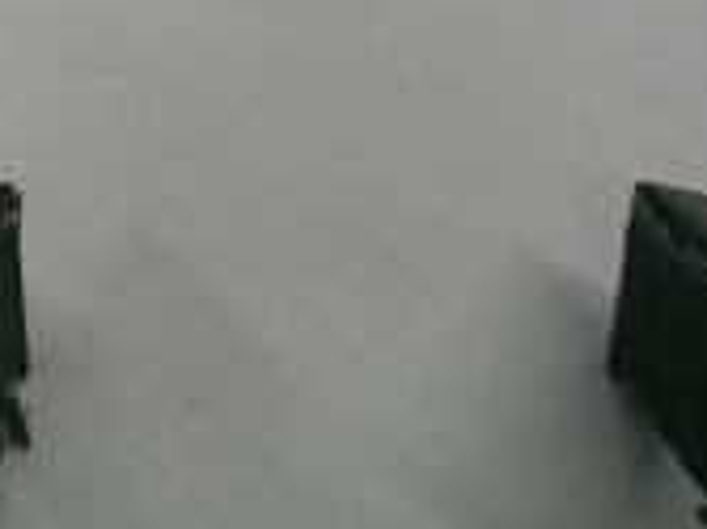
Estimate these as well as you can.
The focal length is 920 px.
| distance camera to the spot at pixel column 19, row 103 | 124 mm |
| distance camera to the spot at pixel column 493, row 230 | 123 mm |
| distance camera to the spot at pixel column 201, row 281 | 116 mm |
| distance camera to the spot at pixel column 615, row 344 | 117 mm |
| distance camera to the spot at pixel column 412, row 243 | 120 mm |
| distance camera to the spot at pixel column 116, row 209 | 119 mm |
